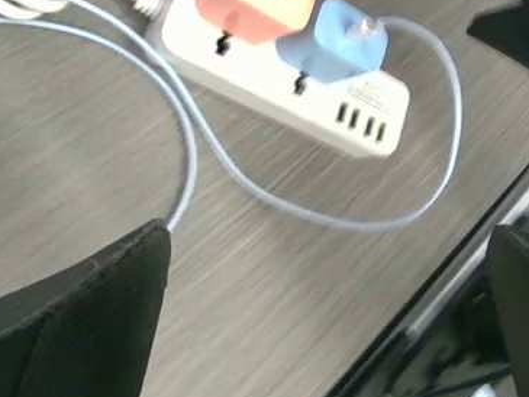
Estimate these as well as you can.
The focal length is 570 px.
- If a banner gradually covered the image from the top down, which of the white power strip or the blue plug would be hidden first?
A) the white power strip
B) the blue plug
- B
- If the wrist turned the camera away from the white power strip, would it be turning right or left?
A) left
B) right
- A
